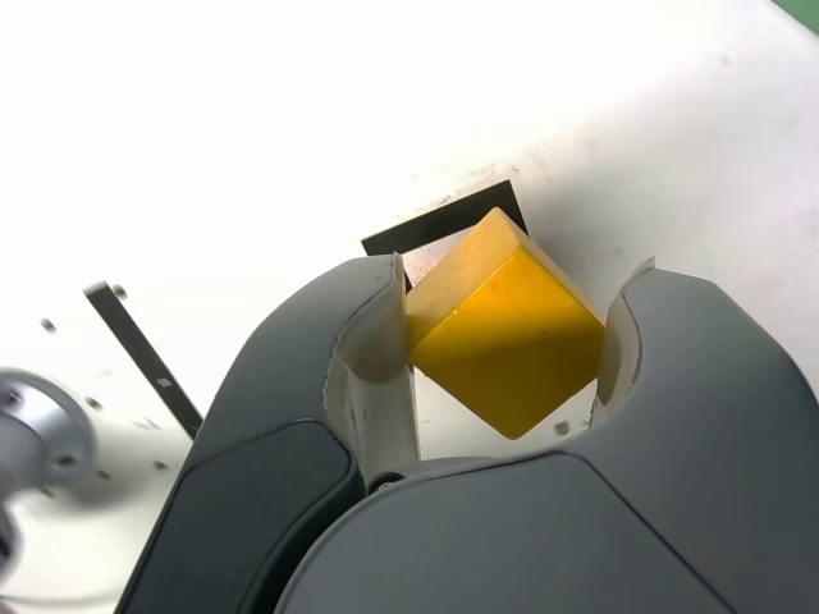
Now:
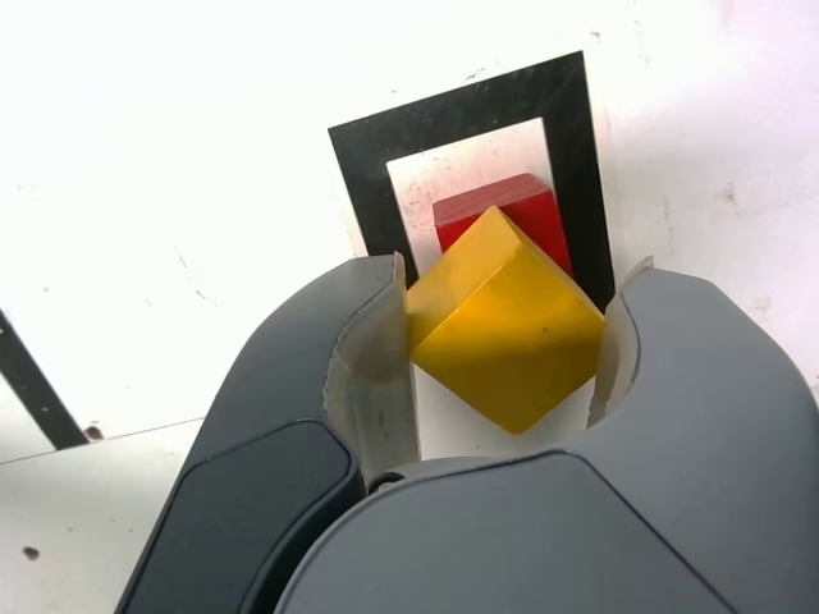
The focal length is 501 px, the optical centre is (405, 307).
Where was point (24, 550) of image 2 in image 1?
hidden
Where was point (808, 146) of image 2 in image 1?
[661, 216]
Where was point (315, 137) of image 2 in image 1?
[354, 246]
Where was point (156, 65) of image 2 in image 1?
[256, 218]
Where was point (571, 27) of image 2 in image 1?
[499, 168]
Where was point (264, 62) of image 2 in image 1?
[319, 208]
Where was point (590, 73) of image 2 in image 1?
[516, 191]
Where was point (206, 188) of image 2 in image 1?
[290, 283]
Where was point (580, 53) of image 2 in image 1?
[507, 181]
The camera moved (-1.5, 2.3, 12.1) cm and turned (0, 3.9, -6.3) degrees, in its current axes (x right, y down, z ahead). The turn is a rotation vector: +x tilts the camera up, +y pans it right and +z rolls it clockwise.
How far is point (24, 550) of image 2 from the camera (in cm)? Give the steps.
In image 1: hidden, so can't triangulate
Depth ≈ 28.6 cm
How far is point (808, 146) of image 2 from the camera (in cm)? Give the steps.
In image 1: (661, 216)
Lens distortion: small
With the camera's turn undone = (661, 216) rotated by (0, -3.9, 6.3) degrees = (627, 245)
Disparity in x = 627 − 808 = -181 px
Pixels from centre = 627 − 405 = 222 px
Depth = (focal length × move right − pixels from centre × move ahead) / disparity = (501 × (-1.5) − 222 × 12.1) / (-181) = (-751.5 − 2686.2) / (-181) = -3437.7 / (-181) = 19.0 cm
